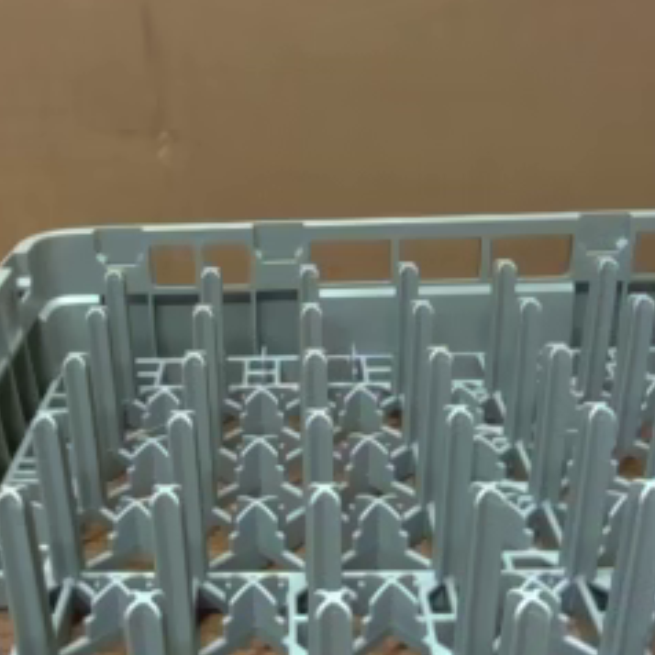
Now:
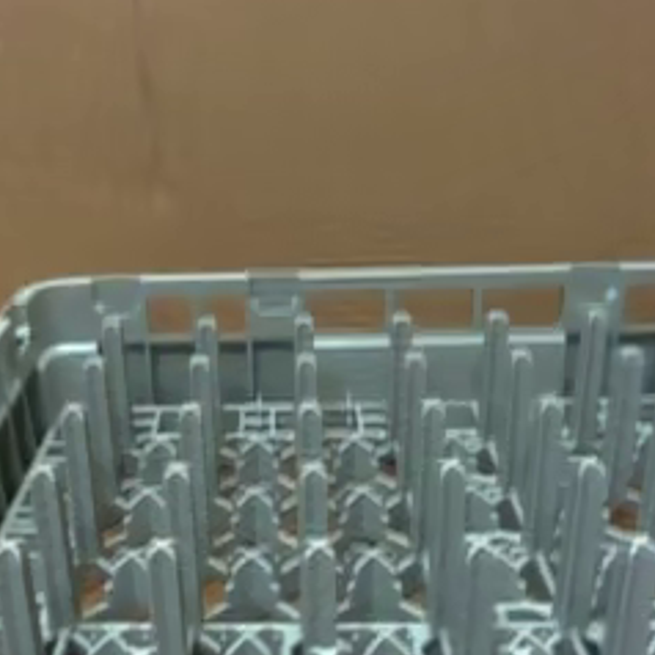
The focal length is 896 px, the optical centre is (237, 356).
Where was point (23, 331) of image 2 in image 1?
[24, 282]
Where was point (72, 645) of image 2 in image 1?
[77, 593]
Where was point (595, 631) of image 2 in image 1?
[603, 578]
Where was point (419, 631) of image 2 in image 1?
[425, 578]
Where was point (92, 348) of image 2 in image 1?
[94, 299]
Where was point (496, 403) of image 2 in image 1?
[504, 352]
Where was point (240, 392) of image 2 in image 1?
[244, 342]
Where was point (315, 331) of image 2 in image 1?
[319, 281]
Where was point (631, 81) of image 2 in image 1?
[645, 22]
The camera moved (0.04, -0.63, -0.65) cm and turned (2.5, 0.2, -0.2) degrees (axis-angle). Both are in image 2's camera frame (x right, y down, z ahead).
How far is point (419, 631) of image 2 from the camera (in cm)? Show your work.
Match in image 1: (425, 578)
Lens distortion: small
With the camera's turn undone = (425, 578) rotated by (-2.5, -0.2, 0.2) degrees = (423, 620)
Parallax in y = 620 - 631 = -11 px
Pixels from centre = 620 - 356 = 264 px
Depth = (focal length * move down - pixels from centre * move ahead) / parallax = (896 * (-0.63) - 264 * (-0.65)) / (-11) = (-564.48 - (-171.6)) / (-11) = -392.88 / (-11) = 35.7 cm
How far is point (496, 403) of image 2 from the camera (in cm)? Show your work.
Match in image 1: (504, 352)
Lens distortion: small
With the camera's turn undone = (504, 352) rotated by (-2.5, -0.2, 0.2) degrees = (501, 392)
Parallax in y = 392 - 403 = -11 px
Pixels from centre = 392 - 356 = 36 px
Depth = (focal length * move down - pixels from centre * move ahead) / parallax = (896 * (-0.63) - 36 * (-0.65)) / (-11) = (-564.48 - (-23.4)) / (-11) = -541.08 / (-11) = 49.2 cm
